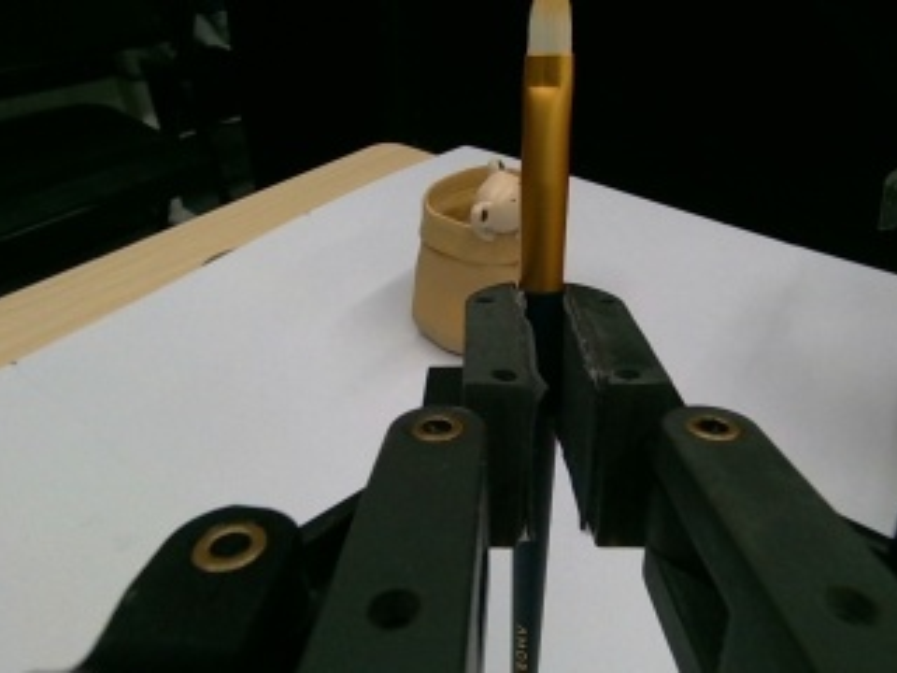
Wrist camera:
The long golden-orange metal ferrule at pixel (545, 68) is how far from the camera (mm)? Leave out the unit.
81
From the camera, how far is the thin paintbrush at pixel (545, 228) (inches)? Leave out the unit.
3.5
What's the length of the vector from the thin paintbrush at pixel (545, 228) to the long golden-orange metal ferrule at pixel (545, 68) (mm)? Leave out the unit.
22
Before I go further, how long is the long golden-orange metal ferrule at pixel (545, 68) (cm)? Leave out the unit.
3.3
